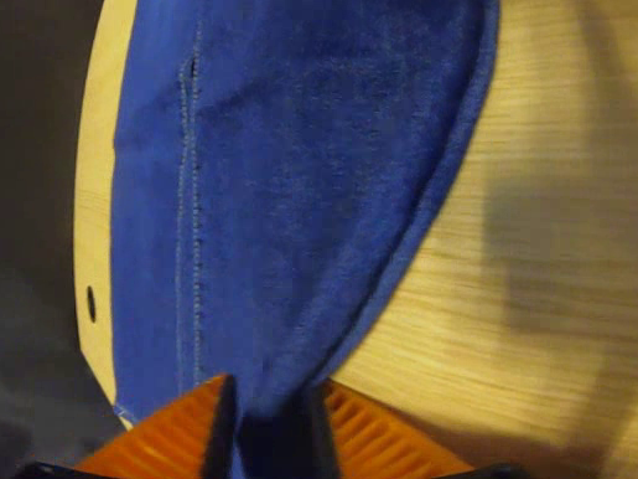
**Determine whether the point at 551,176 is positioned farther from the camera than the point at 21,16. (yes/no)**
No.

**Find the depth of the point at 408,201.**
11.4 cm.

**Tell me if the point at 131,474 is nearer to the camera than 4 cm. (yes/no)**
No.

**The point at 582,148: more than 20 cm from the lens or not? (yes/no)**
No.

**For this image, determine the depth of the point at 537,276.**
9.2 cm.

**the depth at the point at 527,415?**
9.2 cm.

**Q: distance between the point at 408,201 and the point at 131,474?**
11.5 cm.

